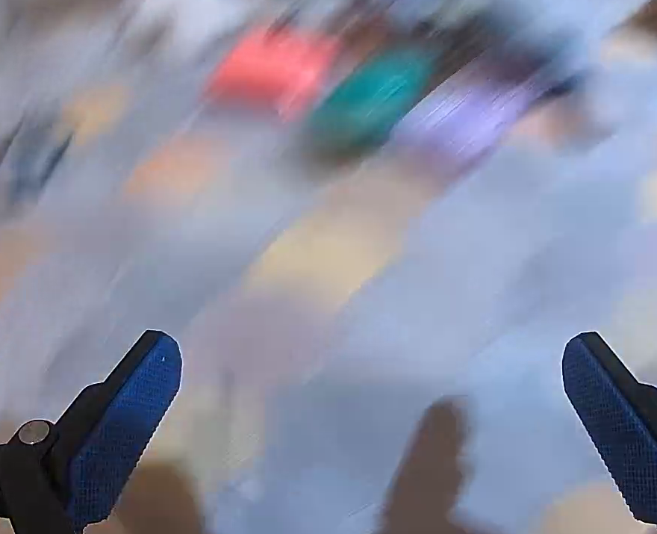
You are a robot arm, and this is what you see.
In this picture, how far from the camera is the point at (582, 356)? Tell me briefly.
=> About 3.7 in from the camera.
Tell me the distance from the camera to the point at (501, 270). Tell me briefly.
=> The depth is 7.4 in.
please estimate depth for the point at (211, 468)
Tell me briefly.
=> It's roughly 6.0 in from the lens.
how far between the point at (211, 468) and the point at (42, 407)
Tell me briefly.
=> roughly 3.1 in
